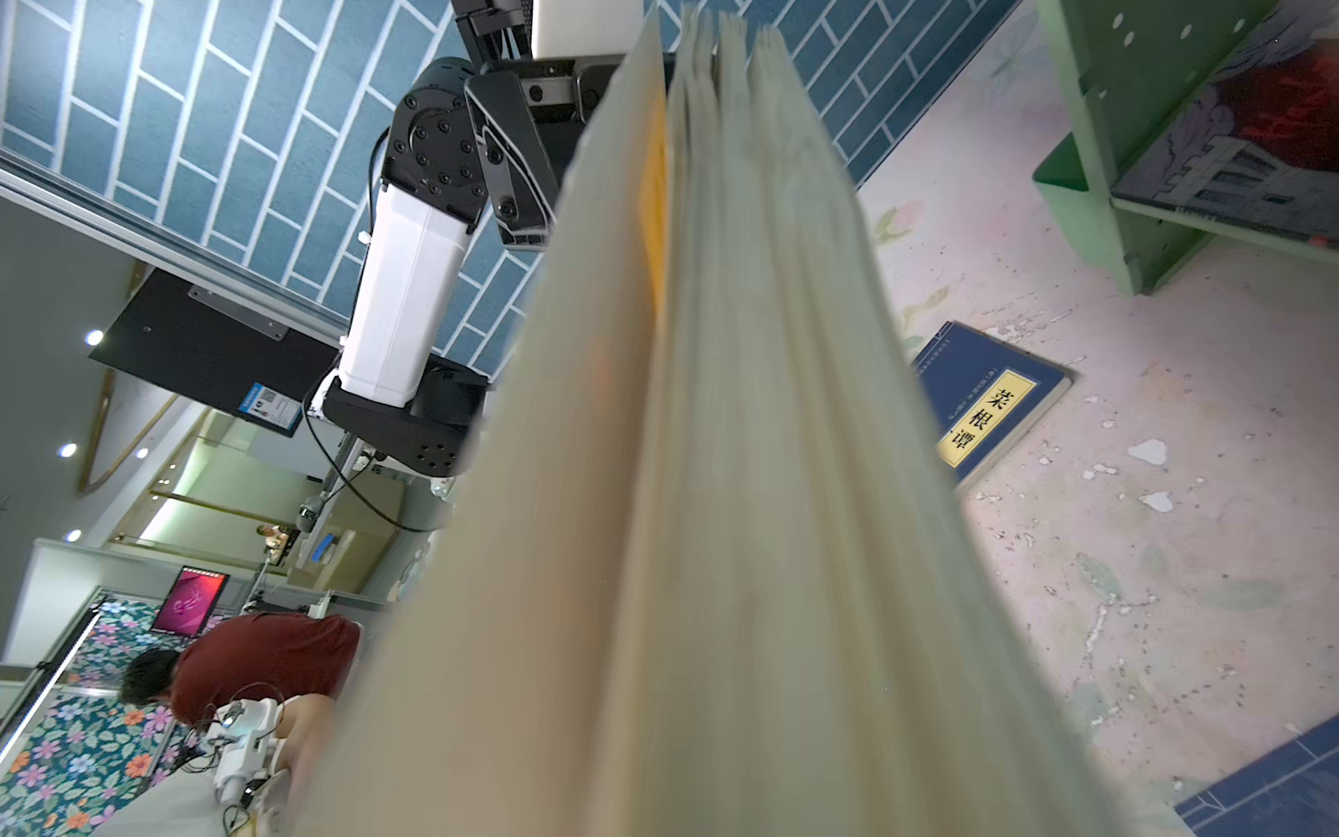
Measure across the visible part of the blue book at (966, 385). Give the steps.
Actual span: about 13.0 cm
Edge pixels: (924, 346), (1020, 437)
Apparent span = sqrt((1020 - 924)^2 + (437 - 346)^2) = 132 px
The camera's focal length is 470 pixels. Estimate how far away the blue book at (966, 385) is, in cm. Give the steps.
Distance = focal length * actual span / apparent span = 470 * 13.0 / 132 = 46.3 cm
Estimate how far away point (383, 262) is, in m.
0.315
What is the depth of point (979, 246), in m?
0.499
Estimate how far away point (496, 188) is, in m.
0.189
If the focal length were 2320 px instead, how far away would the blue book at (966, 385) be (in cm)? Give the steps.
Distance = focal length * actual span / apparent span = 2320 * 13.0 / 132 = 228.5 cm
